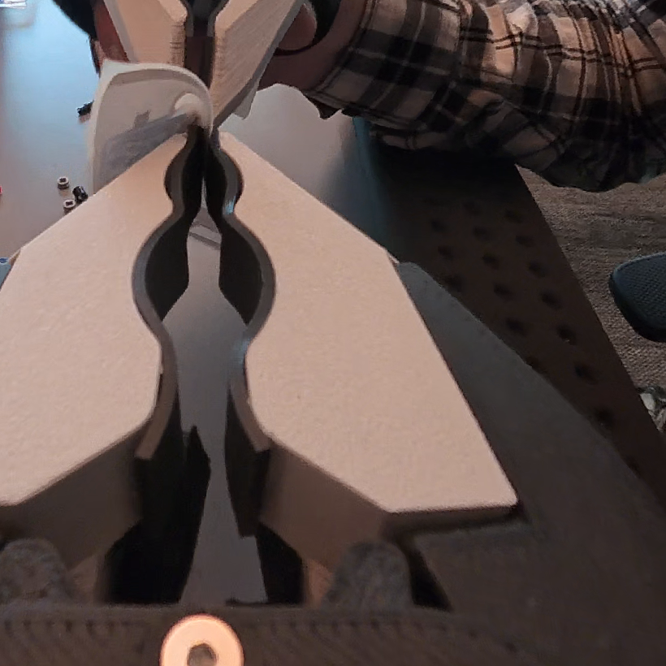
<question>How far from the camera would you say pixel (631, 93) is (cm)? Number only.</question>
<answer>39.1</answer>
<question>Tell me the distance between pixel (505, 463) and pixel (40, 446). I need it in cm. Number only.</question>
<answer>4.9</answer>
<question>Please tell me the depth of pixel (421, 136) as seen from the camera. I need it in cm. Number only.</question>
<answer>39.3</answer>
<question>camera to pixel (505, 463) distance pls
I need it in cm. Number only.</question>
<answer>7.6</answer>
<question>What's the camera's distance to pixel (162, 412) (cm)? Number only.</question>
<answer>7.4</answer>
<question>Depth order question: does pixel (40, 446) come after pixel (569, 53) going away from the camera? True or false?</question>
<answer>False</answer>
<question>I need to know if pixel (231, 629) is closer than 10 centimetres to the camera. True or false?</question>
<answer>True</answer>
